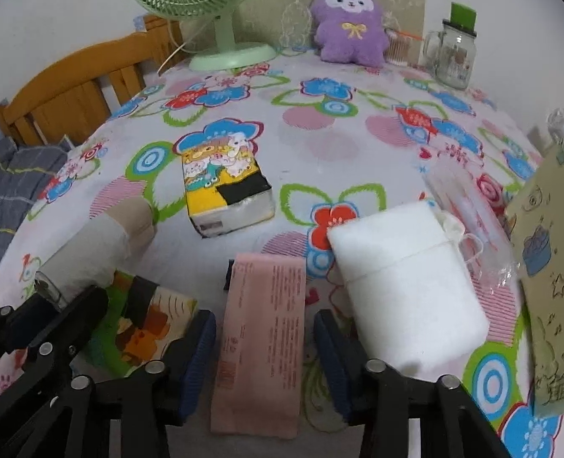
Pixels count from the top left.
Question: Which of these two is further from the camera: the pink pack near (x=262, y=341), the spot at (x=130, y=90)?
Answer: The spot at (x=130, y=90)

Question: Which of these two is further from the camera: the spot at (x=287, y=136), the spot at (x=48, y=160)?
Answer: The spot at (x=48, y=160)

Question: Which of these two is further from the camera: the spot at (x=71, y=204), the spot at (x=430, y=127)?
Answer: The spot at (x=430, y=127)

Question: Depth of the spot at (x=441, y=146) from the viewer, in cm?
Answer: About 22.7 cm

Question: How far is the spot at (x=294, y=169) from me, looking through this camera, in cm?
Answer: About 19.8 cm

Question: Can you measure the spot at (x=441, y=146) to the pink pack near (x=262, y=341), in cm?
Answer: About 25.3 cm

